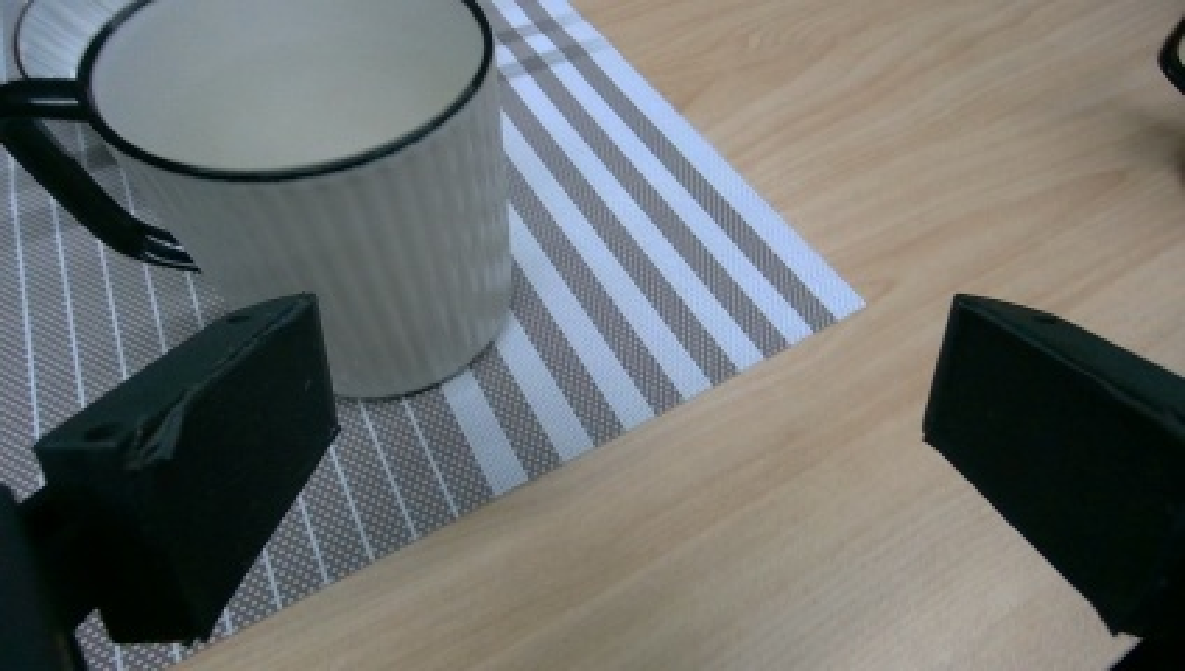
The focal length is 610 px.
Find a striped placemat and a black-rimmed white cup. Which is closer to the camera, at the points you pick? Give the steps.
Striped placemat: pixel (672, 286), depth: about 22.7 cm
Black-rimmed white cup: pixel (381, 163), depth: about 12.7 cm
Depths: 12.7 < 22.7
Closer: black-rimmed white cup
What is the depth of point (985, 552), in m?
0.18
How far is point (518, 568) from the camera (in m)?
0.17
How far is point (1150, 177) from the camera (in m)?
0.27
